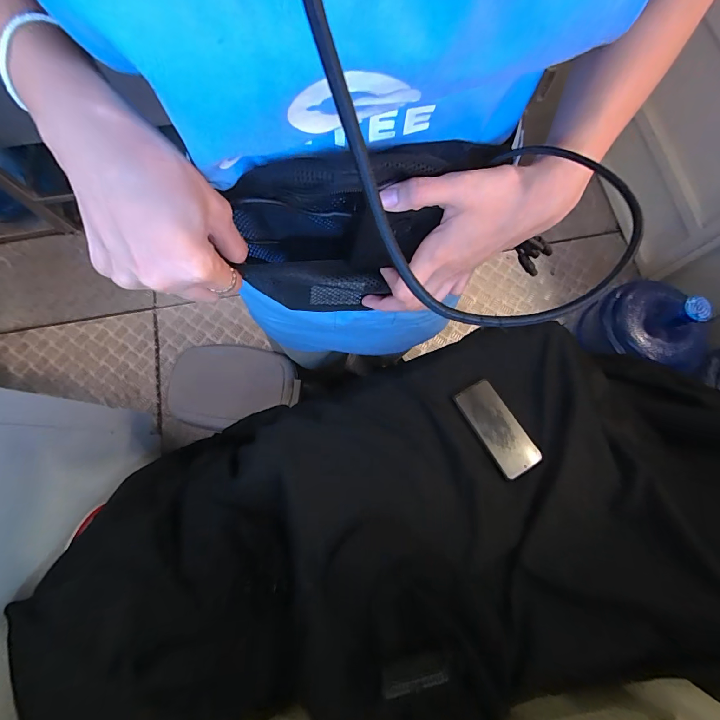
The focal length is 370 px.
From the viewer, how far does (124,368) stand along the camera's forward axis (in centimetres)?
124.5

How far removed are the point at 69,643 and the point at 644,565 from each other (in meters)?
0.830

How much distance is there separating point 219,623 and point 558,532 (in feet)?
1.840

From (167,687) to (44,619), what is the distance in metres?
0.208

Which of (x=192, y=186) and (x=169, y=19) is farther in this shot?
(x=192, y=186)

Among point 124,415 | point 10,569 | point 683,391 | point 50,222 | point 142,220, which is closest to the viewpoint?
point 142,220

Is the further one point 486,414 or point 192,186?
point 486,414

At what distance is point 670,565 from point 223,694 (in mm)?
678

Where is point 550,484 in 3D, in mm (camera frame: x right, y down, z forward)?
(303, 197, 585)

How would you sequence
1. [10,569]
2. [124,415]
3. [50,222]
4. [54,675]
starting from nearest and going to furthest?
[54,675] < [10,569] < [124,415] < [50,222]

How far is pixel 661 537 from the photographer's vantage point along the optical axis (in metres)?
0.508

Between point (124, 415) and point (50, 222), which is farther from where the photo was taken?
point (50, 222)

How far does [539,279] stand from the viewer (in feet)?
4.119

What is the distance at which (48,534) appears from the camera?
2.240 ft

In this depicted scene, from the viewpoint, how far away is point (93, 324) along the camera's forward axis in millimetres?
1295

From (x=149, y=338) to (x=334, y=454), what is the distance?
3.139ft

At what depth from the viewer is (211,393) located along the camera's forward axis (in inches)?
34.40

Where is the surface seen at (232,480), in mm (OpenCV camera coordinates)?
(-214, 204, 642)

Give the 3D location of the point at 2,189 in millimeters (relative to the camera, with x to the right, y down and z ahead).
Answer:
(-1138, -545, 1208)

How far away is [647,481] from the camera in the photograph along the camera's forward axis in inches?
21.61

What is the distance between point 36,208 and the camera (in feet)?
4.215

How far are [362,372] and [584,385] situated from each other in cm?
63.9

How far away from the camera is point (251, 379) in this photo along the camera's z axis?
2.921 feet
